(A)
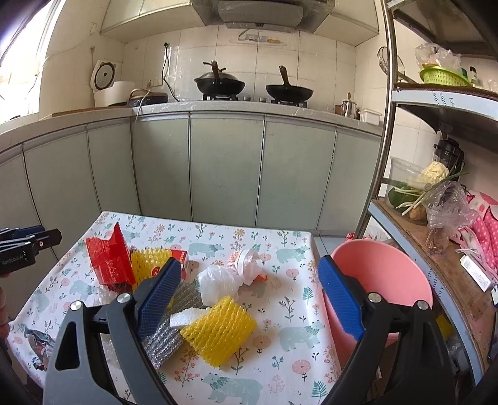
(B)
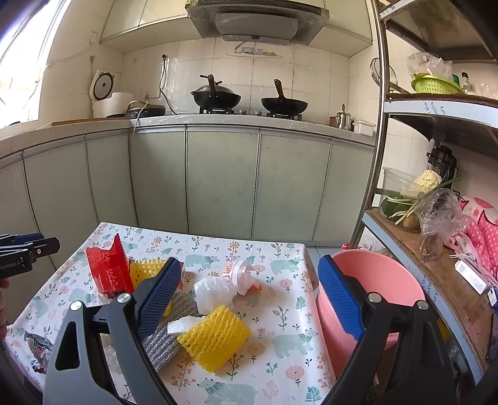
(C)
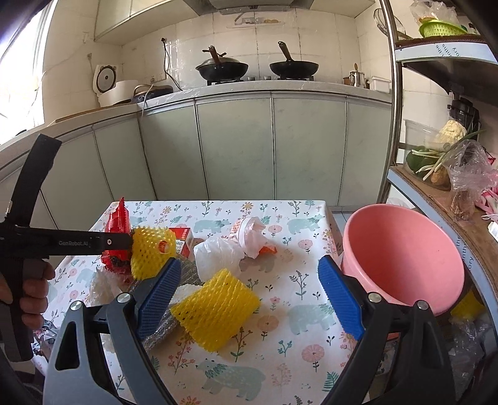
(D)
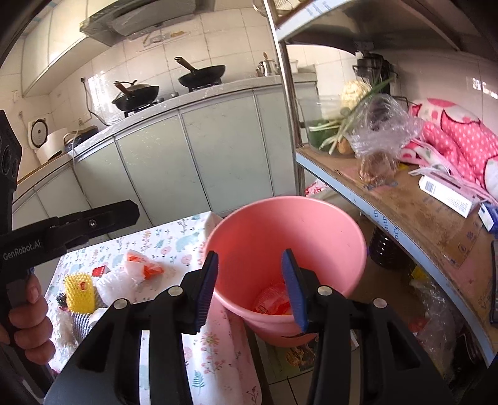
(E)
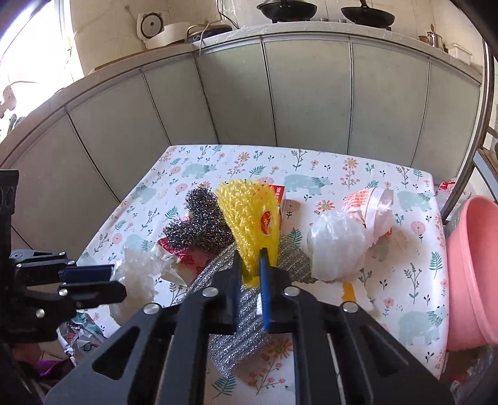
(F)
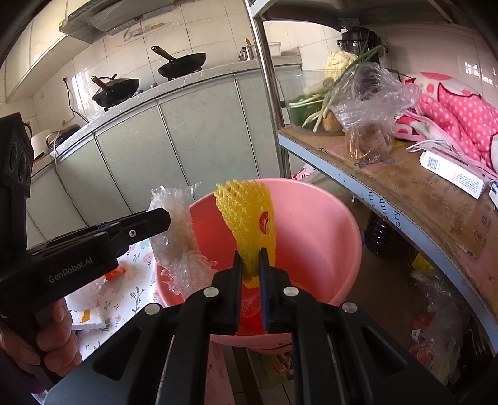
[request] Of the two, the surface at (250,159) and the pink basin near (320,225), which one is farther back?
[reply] surface at (250,159)
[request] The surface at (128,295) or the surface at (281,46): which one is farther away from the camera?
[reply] surface at (281,46)
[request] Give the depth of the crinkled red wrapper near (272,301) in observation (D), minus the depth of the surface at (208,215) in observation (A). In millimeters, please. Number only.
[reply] -803
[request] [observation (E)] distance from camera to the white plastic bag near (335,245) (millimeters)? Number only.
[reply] 130
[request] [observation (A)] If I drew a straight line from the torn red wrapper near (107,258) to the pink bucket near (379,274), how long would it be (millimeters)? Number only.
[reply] 493
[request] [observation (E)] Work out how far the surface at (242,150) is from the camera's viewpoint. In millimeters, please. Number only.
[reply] 328
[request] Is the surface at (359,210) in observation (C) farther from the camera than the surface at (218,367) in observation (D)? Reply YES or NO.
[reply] YES
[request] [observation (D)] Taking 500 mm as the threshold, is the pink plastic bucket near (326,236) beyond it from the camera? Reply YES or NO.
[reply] NO
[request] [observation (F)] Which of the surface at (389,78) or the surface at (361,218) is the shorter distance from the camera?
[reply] surface at (389,78)
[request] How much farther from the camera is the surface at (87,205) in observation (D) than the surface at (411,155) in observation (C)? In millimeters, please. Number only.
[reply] 515
